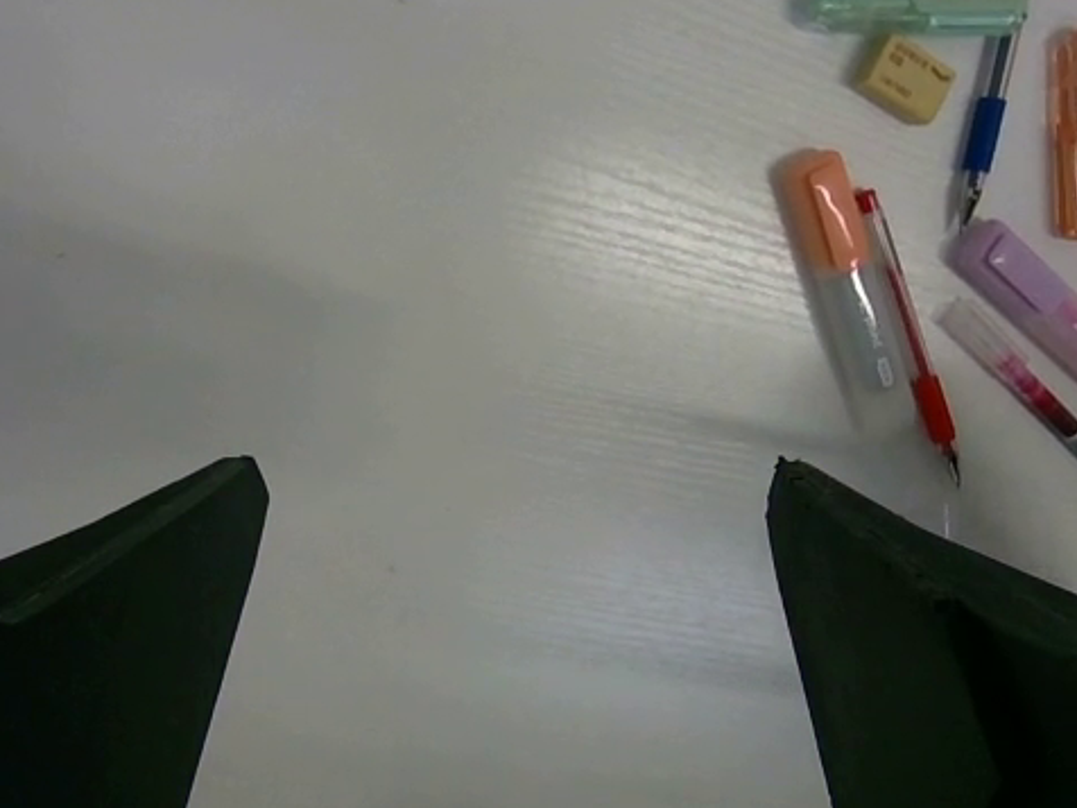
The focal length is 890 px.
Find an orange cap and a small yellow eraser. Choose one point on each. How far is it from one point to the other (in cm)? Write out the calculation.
Orange cap: pixel (833, 243), depth ≈ 33.5 cm
Small yellow eraser: pixel (903, 75), depth ≈ 33.0 cm
Difference in the image plane ≈ 6.7 cm
Depth difference = 33.5 - 33.0 = 0.5 cm
Straight-line distance = √(difference in the image plane² + depth difference²) = √(6.7² + 0.5²) = 6.7 cm
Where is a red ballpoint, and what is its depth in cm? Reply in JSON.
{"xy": [928, 390], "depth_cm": 36.6}
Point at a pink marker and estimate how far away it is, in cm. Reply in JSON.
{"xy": [962, 322], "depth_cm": 36.9}
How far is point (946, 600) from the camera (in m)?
0.085
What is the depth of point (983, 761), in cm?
7.8
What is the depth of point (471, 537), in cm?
34.2
